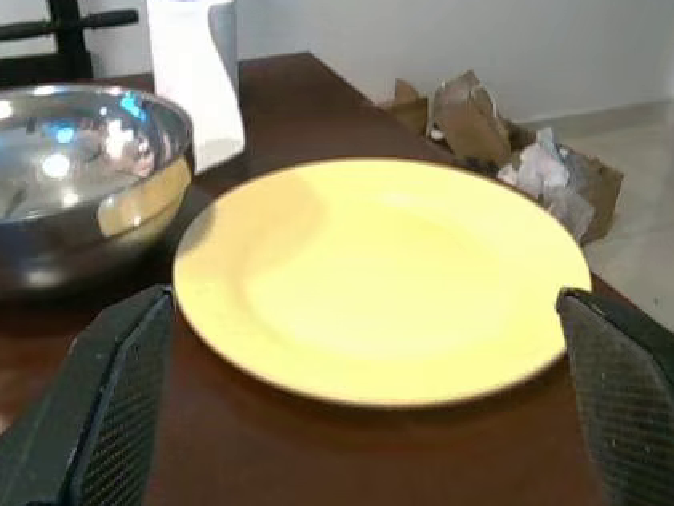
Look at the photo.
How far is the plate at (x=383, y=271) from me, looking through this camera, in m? 0.352 metres from the camera.
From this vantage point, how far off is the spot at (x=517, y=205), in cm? Somewhere near 39.0 centimetres.
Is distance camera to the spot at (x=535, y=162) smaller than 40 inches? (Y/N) N
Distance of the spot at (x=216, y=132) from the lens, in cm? 43.4 centimetres, roughly.
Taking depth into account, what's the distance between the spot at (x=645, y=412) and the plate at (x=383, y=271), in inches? They're about 10.5 inches apart.
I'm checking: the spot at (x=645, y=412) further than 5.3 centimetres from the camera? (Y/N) Y
